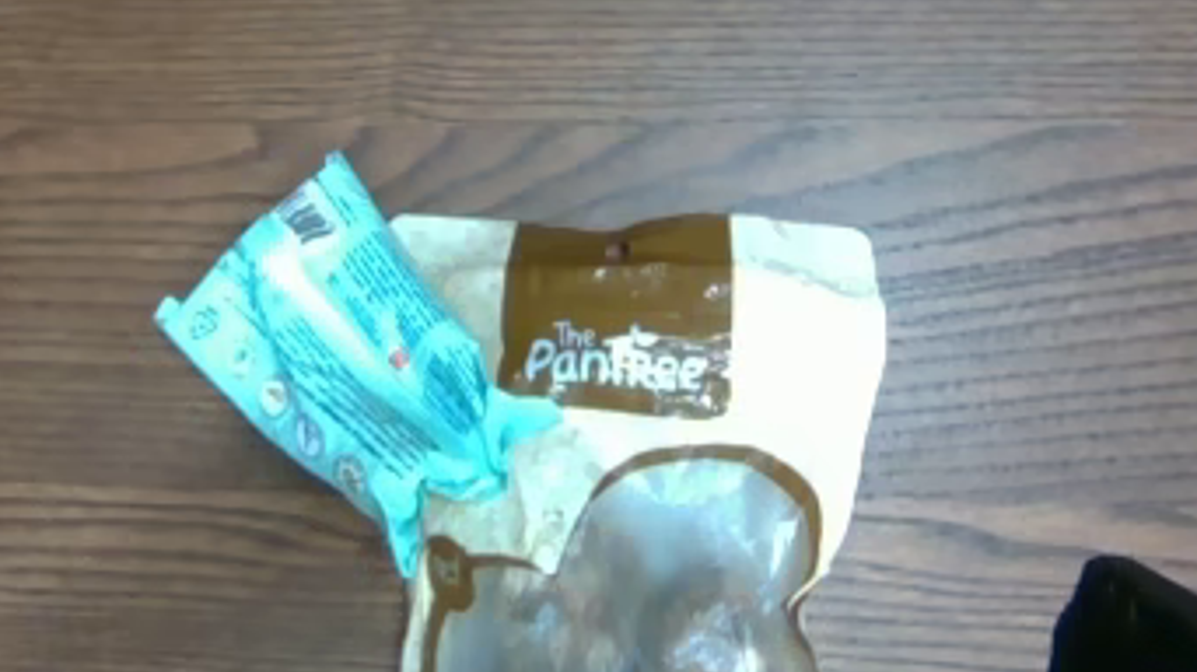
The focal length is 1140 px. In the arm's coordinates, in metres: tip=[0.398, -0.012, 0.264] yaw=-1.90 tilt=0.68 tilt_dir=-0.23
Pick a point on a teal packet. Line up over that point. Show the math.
Teal packet: pixel (313, 330)
Spot straight below the gripper: (527, 512)
Error right in the image: about -0.063 m
Error up in the image: about 0.051 m
Image right, in the arm's axes = (cos(yaw), sin(yaw)) = (cos(-1.90), sin(-1.90)) = (-0.323, -0.946)
Image up, in the arm's axes = (-sin(yaw), cos(yaw)) = (0.946, -0.323)
Move = error right * image right + error up * image up = -0.063 * (-0.323, -0.946) + 0.051 * (0.946, -0.323) = (0.069, 0.043) m
Target = tip + move = (0.398, -0.012) + (0.069, 0.043) = (0.467, 0.031) m
Distance to move = sqrt(0.069^2 + 0.043^2) = 0.081 m
Lined up before moving (within 0.02 m)? 0.081 >= 0.02, so no
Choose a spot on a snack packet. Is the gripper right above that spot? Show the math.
Snack packet: pixel (610, 663)
Spot straight below the gripper: (527, 512)
Error right in the image: about 0.022 m
Error up in the image: about -0.041 m
Image right, in the arm's axes = (cos(yaw), sin(yaw)) = (cos(-1.90), sin(-1.90)) = (-0.323, -0.946)
Image up, in the arm's axes = (-sin(yaw), cos(yaw)) = (0.946, -0.323)
Move = error right * image right + error up * image up = 0.022 * (-0.323, -0.946) + (-0.041) * (0.946, -0.323) = (-0.046, -0.008) m
Target = tip + move = (0.398, -0.012) + (-0.046, -0.008) = (0.352, -0.020) m
Distance to move = sqrt((-0.046)^2 + (-0.008)^2) = 0.047 m
Lined up (within 0.02 m)? 0.047 >= 0.02, so no
